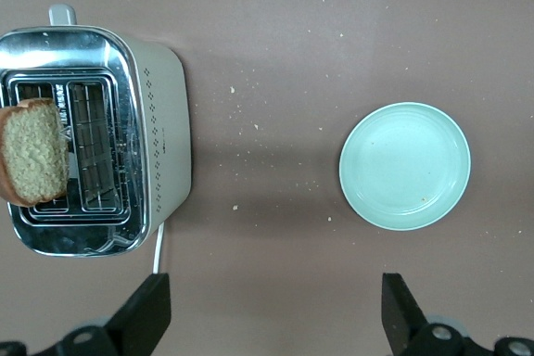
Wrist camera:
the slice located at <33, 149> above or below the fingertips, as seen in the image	Above.
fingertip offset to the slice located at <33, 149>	Left: 258 millimetres / up: 40 millimetres / forward: 198 millimetres.
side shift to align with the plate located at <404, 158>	Right: 171 millimetres.
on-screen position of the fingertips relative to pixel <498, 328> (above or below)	Above.
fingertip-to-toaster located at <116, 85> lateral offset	Left: 176 millimetres.
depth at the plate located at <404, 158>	553 millimetres.
